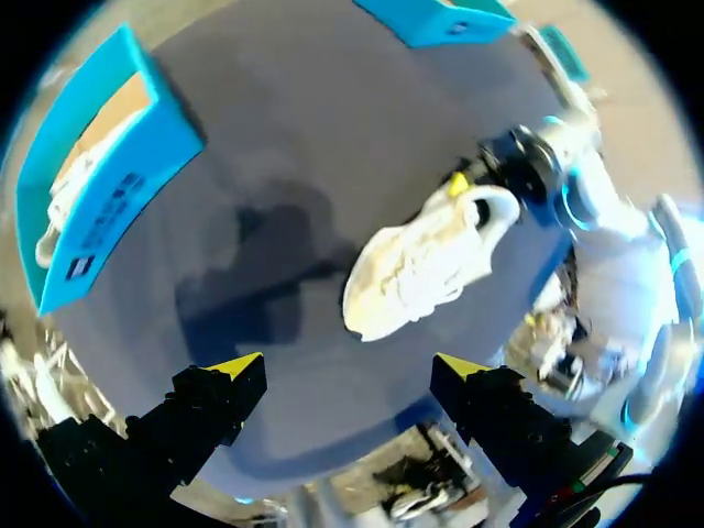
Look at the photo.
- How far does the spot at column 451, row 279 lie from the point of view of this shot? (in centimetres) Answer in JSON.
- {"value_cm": 25.8}
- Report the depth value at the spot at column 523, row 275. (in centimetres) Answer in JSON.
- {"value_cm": 42.5}
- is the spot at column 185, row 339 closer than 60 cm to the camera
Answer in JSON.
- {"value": true}
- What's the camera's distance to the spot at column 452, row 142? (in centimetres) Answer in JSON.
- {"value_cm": 33.2}
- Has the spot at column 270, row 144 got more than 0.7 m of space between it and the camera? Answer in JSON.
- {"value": false}
